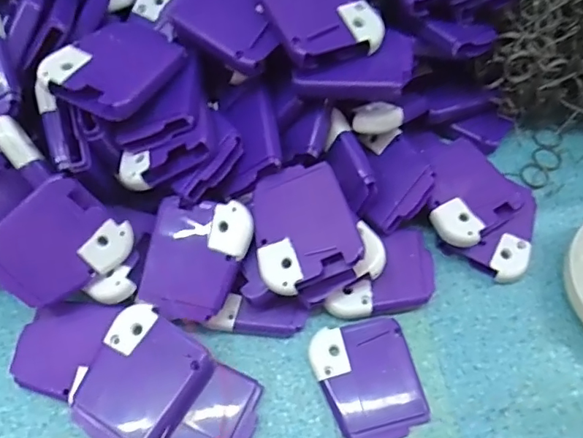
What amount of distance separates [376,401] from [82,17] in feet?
0.87

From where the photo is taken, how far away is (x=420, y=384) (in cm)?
26.1

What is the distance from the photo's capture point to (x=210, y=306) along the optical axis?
257 mm

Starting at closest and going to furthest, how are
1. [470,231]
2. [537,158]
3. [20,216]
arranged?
[20,216], [470,231], [537,158]

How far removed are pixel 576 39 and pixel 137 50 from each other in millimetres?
263

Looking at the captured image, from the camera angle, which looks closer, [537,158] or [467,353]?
[467,353]

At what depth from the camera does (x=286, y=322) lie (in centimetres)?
27.1

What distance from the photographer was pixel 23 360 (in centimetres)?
26.6

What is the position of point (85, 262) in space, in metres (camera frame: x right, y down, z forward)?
(-0.104, 0.022, 0.258)

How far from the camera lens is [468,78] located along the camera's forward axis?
318 mm

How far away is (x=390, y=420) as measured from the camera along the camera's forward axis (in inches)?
9.92

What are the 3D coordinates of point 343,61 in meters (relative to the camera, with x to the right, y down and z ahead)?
(0.027, -0.082, 0.267)

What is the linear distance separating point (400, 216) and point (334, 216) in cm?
4.7

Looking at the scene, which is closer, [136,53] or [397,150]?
[136,53]

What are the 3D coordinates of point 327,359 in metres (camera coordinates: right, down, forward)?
(0.019, 0.074, 0.266)

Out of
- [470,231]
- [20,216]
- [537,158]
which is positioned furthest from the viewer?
[537,158]

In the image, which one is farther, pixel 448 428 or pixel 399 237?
pixel 399 237

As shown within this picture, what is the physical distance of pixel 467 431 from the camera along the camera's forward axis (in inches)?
9.96

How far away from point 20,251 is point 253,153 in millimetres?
125

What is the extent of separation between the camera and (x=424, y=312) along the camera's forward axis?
283mm

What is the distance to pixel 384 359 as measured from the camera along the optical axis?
266 mm

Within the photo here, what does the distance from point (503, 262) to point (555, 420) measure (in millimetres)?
86

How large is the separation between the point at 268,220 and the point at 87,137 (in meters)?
0.10
